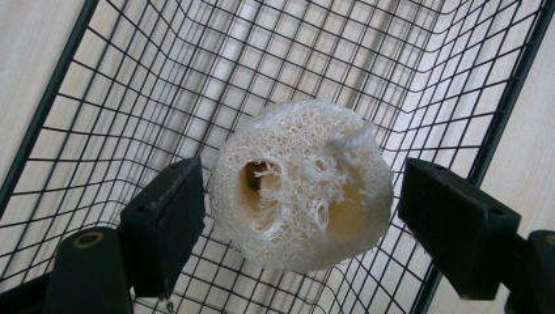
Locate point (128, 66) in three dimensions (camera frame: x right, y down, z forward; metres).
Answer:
(-0.090, -0.055, 0.170)

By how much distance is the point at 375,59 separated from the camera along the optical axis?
0.173 metres

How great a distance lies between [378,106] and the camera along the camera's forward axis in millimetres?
175

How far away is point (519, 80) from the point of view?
97 millimetres

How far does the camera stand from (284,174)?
92 mm

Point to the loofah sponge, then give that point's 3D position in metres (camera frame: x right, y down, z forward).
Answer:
(301, 187), at (0.008, 0.010, 0.092)

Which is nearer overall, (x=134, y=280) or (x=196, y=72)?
(x=134, y=280)

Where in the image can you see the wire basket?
(84,92)

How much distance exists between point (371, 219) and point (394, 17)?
0.467 feet

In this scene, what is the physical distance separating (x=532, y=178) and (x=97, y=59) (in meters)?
0.281

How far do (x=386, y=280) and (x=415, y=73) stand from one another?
0.131 meters

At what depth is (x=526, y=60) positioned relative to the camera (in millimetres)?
97

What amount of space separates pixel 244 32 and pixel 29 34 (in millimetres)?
128

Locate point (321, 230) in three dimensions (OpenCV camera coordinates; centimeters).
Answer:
(1.5, 2.5, 9.5)

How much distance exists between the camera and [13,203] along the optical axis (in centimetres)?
16.8

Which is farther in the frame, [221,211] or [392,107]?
[392,107]

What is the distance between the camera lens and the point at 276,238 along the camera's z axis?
0.319 ft

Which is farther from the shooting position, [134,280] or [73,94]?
[73,94]

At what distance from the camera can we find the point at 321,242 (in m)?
0.096
